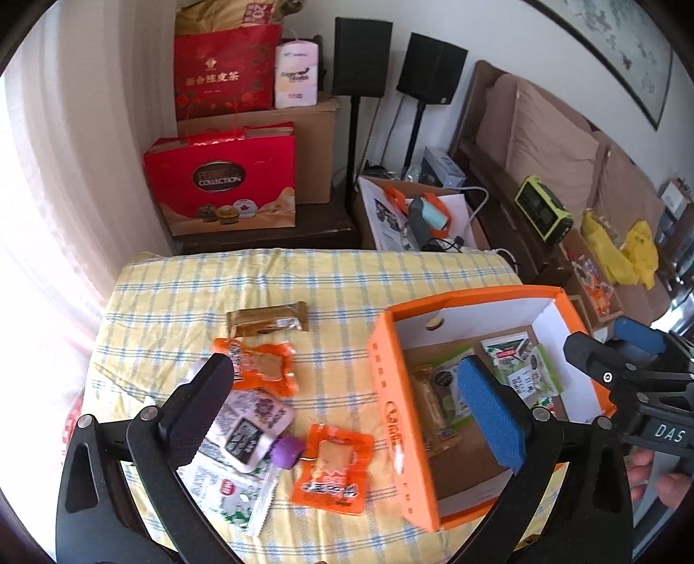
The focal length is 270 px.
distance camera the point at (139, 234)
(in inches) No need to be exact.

14 in

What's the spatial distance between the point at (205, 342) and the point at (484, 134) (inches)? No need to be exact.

41 in

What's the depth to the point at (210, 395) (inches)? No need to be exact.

3 in

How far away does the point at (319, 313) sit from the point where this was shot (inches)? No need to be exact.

11 in

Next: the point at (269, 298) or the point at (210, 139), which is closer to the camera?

the point at (269, 298)

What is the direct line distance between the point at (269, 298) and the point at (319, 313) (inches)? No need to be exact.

2 in

